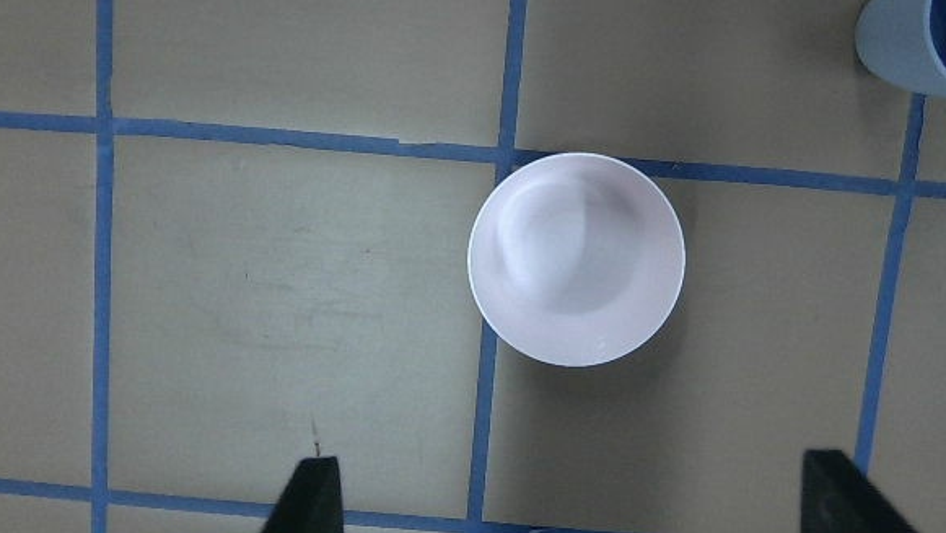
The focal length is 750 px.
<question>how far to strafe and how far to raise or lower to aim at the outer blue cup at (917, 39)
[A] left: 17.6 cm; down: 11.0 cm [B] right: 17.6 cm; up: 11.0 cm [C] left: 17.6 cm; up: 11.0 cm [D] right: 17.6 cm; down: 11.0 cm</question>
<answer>[B] right: 17.6 cm; up: 11.0 cm</answer>
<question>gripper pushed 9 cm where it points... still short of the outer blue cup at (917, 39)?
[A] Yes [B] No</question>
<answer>[A] Yes</answer>
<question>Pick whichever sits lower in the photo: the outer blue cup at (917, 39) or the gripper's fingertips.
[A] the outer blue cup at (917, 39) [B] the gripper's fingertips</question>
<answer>[B] the gripper's fingertips</answer>
